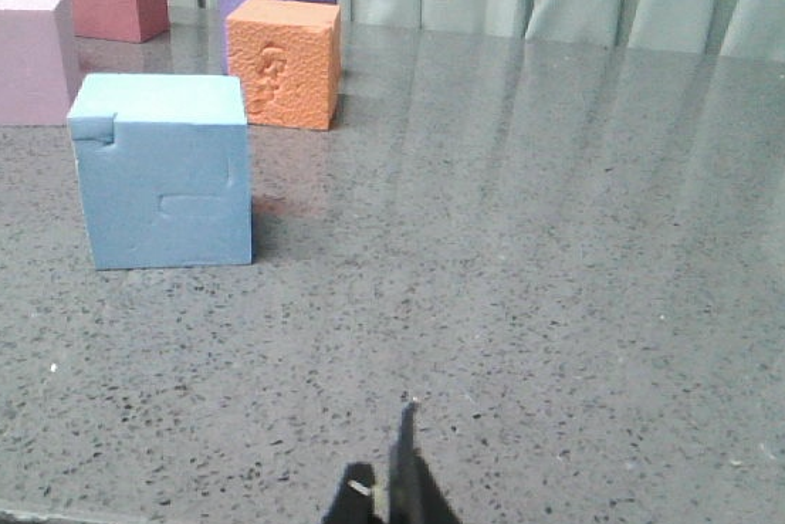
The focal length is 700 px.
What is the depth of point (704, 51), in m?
0.69
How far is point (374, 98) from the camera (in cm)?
49.0
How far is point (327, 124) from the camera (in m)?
0.42
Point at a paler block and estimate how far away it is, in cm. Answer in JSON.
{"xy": [159, 139], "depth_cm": 25.3}
